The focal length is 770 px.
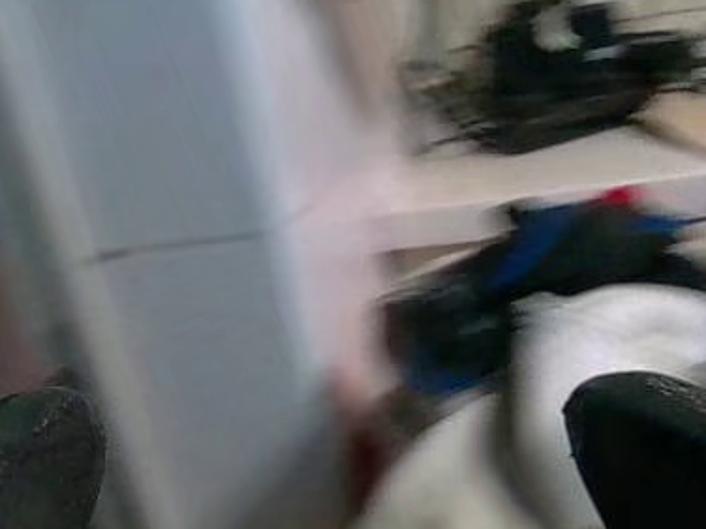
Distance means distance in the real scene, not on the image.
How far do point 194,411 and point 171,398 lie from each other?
18mm

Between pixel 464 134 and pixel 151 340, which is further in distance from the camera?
pixel 464 134

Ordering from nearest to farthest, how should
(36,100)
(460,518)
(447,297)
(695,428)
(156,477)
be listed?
(695,428), (460,518), (447,297), (36,100), (156,477)

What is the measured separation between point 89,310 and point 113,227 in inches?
2.38

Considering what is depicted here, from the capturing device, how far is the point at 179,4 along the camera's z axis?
41.1 centimetres

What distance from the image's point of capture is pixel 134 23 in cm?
41.9

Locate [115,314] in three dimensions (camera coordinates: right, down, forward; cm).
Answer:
(-15.6, 3.3, 48.8)

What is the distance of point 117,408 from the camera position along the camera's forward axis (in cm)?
50.5

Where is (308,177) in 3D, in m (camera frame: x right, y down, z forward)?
(-0.031, -0.058, 0.525)

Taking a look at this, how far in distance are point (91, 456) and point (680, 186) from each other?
595 millimetres

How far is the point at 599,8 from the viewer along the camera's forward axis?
96.3 centimetres

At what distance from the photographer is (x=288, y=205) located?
1.592 feet

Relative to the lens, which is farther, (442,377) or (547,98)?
(547,98)

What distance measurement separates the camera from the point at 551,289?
0.347 meters

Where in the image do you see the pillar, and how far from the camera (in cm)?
(122, 259), 47.2 cm

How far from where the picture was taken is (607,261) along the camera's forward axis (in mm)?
354

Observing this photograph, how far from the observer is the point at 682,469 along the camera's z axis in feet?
0.265

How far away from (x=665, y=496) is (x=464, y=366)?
26.5cm
